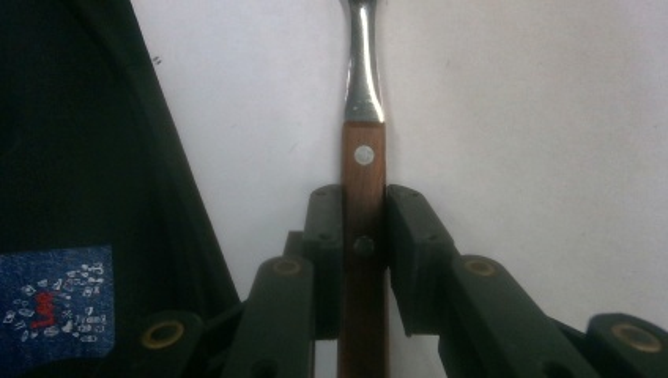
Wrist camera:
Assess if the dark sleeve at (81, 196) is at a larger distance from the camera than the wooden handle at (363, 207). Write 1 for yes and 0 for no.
1

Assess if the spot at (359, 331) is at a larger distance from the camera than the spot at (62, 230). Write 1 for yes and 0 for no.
0

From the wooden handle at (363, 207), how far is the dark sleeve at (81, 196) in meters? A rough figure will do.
0.10 metres

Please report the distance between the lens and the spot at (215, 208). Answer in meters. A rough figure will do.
0.11 metres

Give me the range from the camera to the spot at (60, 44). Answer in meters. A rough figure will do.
0.12 metres

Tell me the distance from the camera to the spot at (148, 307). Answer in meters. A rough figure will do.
0.11 metres

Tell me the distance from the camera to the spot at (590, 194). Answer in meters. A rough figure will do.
0.11 metres

